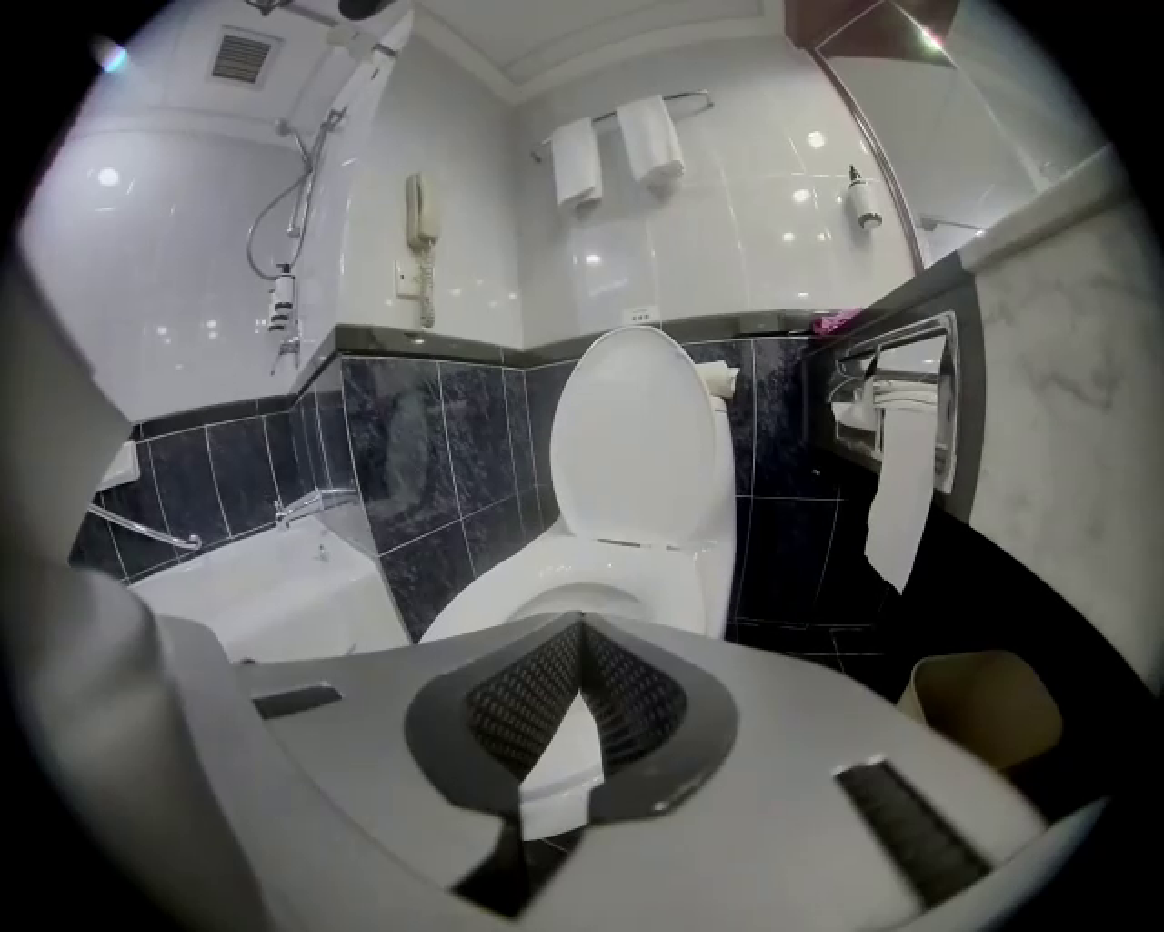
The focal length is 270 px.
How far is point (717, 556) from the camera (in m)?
0.473
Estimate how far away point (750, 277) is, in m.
0.527
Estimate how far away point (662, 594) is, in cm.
38.3
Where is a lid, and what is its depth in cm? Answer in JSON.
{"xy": [632, 441], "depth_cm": 53.7}
